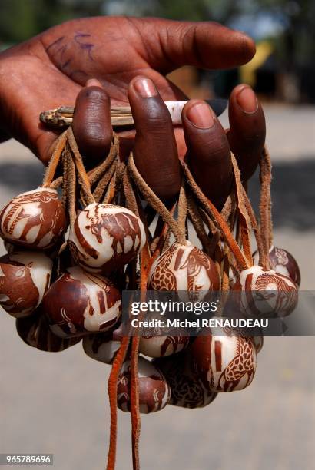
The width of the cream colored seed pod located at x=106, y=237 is 3.7 cm.
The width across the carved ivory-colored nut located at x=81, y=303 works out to 3.8 cm.
